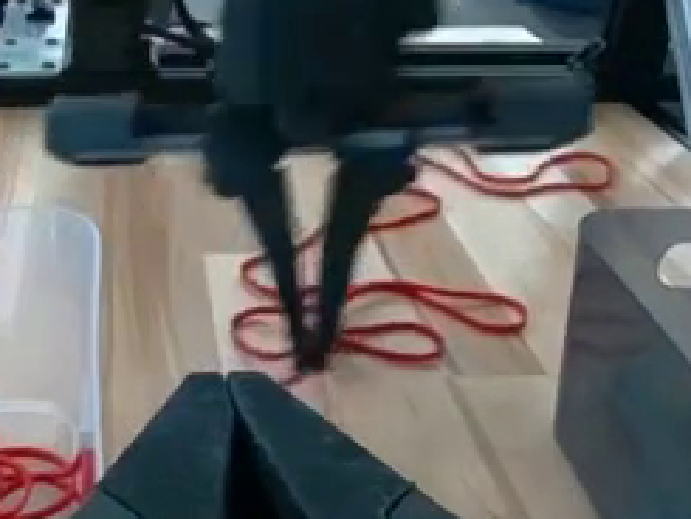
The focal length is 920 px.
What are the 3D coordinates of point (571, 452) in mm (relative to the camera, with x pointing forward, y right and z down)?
(349, 77, 69)

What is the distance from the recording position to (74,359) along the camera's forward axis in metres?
0.364

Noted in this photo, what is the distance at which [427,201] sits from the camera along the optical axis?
526mm

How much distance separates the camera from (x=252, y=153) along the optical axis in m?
0.309

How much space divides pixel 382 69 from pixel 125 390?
0.513ft

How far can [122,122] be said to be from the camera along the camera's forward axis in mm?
305

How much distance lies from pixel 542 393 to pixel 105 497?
329mm

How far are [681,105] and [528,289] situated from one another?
0.278 meters

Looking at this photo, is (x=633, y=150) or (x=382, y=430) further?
(x=633, y=150)

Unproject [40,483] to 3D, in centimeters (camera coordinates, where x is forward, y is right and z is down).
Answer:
(29.5, -10.2, 7.6)

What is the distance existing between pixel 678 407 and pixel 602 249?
9.1cm

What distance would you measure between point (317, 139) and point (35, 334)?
156 mm

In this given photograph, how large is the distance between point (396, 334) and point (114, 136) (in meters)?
0.161

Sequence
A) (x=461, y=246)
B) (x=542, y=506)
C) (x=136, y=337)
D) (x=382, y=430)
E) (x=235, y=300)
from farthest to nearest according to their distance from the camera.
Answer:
1. (x=461, y=246)
2. (x=235, y=300)
3. (x=136, y=337)
4. (x=382, y=430)
5. (x=542, y=506)

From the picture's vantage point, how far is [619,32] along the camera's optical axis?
0.671 m

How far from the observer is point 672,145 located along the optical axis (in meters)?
0.631

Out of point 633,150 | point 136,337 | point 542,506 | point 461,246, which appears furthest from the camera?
point 633,150

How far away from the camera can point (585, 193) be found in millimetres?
553

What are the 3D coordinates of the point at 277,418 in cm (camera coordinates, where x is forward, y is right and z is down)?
(9.1, -0.7, 1.6)

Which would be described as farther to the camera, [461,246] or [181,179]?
[181,179]

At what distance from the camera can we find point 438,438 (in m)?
0.351

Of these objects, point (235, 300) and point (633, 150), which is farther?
point (633, 150)

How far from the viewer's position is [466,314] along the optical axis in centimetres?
42.8
